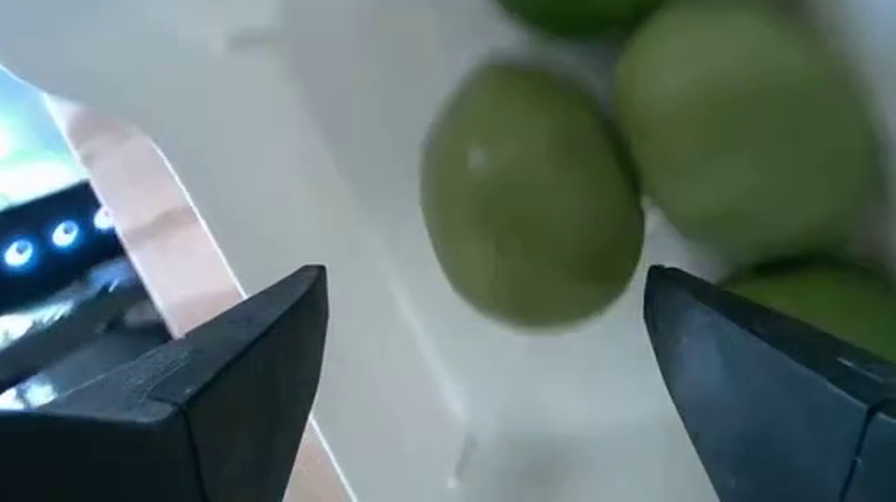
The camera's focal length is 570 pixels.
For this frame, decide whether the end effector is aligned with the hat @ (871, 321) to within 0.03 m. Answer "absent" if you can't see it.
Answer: absent
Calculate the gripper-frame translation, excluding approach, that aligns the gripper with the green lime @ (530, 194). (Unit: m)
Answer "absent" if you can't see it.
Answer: right: 0.009, up: 0.015
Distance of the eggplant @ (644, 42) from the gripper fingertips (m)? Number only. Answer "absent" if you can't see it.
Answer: absent
